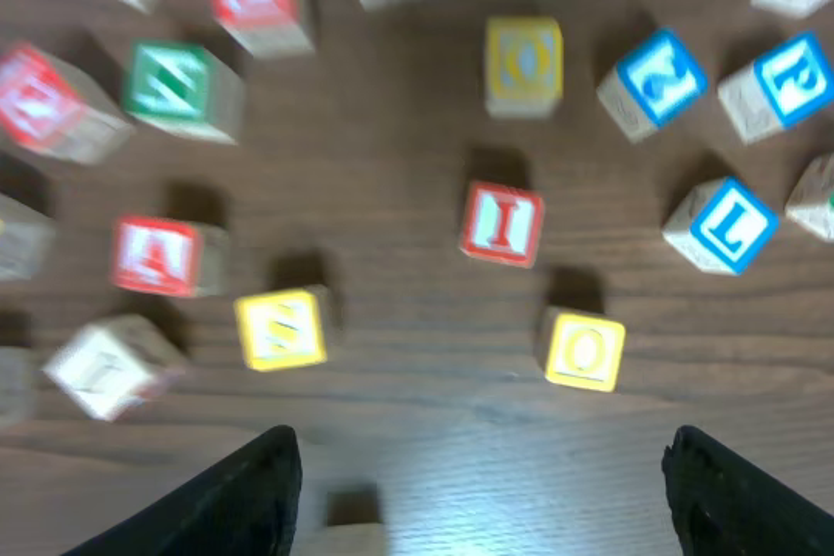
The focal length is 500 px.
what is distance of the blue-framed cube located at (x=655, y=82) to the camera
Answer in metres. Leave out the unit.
0.208

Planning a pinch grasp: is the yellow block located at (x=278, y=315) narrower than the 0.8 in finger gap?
No.

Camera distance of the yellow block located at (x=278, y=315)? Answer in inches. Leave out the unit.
8.1

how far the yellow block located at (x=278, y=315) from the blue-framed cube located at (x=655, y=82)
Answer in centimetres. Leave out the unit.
18.3

